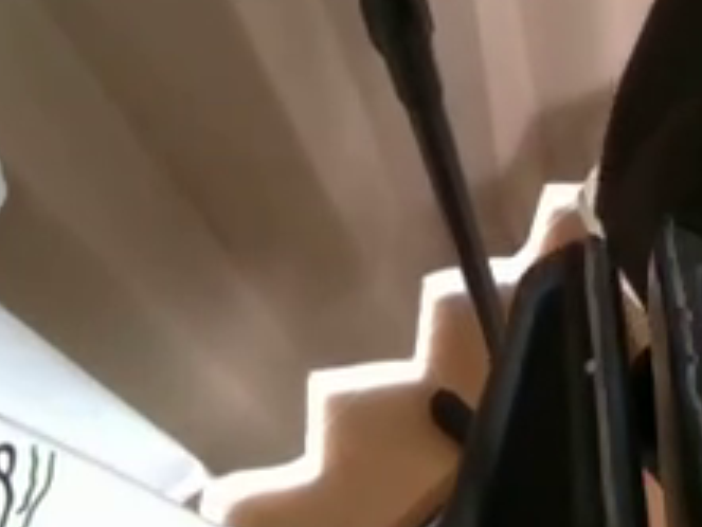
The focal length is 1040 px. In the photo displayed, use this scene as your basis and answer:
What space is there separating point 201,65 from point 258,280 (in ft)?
0.89

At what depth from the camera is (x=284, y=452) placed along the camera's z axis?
1276mm

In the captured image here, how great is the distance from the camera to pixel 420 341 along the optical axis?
134.0cm

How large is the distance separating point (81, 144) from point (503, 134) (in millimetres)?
504

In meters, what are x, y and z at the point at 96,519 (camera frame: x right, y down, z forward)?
(-0.169, 0.175, 0.745)

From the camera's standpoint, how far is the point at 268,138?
0.97 metres

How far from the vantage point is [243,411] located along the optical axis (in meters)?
1.18

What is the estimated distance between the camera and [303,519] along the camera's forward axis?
1.32 meters

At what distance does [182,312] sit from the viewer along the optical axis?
1.03 meters

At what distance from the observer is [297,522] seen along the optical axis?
51.83 inches

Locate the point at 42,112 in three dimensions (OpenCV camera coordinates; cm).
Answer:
(-21.6, -10.8, 81.4)

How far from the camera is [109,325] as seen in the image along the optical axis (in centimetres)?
96.0

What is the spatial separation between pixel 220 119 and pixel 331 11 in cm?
13.6

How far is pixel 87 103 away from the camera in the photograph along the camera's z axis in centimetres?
84.3

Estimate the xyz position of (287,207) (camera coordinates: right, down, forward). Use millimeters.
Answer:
(-56, -53, 1041)

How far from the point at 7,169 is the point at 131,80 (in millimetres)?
117

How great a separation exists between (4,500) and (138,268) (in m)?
0.33
